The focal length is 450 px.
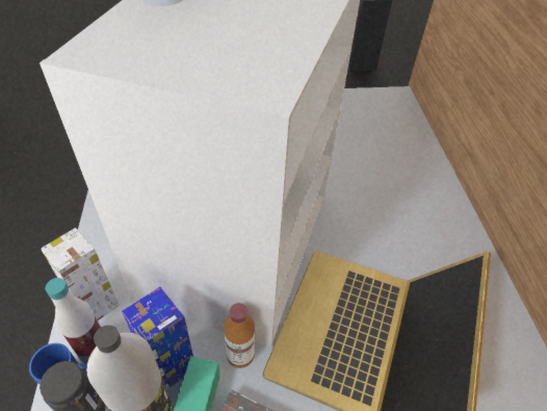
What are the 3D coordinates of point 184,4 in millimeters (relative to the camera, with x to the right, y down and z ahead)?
(-128, -288, 638)

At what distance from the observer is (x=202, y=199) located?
606 mm

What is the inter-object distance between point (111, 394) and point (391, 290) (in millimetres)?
601

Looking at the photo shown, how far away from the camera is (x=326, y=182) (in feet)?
3.602

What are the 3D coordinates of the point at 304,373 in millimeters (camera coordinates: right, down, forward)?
(56, 309, 822)

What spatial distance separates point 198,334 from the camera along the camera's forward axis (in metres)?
0.877

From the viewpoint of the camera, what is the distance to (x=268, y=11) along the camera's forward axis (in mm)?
628

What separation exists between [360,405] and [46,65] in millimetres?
721

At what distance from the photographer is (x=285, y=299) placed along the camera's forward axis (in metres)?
0.930

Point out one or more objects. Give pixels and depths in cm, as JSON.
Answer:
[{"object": "box", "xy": [81, 272], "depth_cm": 77.4}, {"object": "jar", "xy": [72, 395], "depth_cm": 65.2}, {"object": "bottle", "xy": [74, 318], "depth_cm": 71.5}, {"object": "laptop", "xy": [386, 341], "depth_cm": 87.2}]

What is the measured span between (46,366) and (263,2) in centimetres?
72.2

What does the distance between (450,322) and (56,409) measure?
2.153ft

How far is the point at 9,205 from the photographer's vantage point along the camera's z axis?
220.3cm

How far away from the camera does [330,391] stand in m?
0.802

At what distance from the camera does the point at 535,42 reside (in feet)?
2.936
